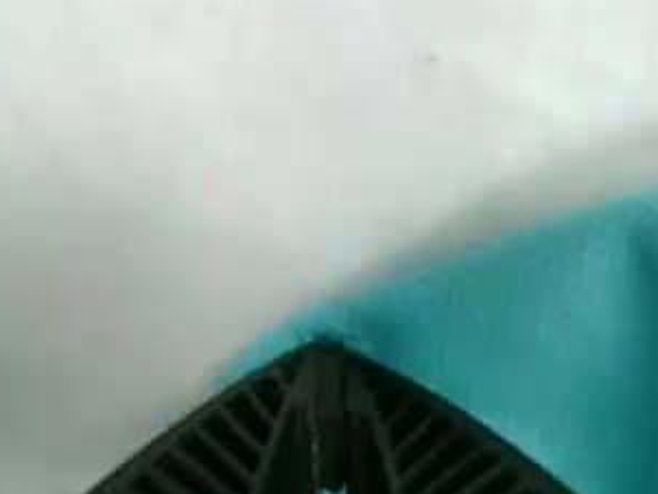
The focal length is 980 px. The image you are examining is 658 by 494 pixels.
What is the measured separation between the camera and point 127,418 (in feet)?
0.439

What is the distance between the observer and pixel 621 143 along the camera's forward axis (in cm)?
11.5

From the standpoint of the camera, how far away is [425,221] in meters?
0.121

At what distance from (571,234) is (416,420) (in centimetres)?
3.0

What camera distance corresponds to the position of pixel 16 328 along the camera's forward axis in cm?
12.9

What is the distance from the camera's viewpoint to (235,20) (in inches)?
4.43

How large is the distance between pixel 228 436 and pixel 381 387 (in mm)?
20

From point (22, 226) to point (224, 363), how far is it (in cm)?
3.0

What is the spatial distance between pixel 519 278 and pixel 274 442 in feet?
0.122

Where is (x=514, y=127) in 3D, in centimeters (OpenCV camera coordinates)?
(2.2, -1.4, 11.5)

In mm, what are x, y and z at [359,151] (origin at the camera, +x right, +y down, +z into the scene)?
(4, -11, 117)

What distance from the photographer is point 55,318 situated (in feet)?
0.421

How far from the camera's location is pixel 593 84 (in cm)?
11.3

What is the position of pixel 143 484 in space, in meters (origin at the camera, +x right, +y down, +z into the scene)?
(-0.019, 0.024, 0.104)

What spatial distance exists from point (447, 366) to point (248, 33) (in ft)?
0.161

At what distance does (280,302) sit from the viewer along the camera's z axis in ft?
0.413

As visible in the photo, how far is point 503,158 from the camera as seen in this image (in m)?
0.117
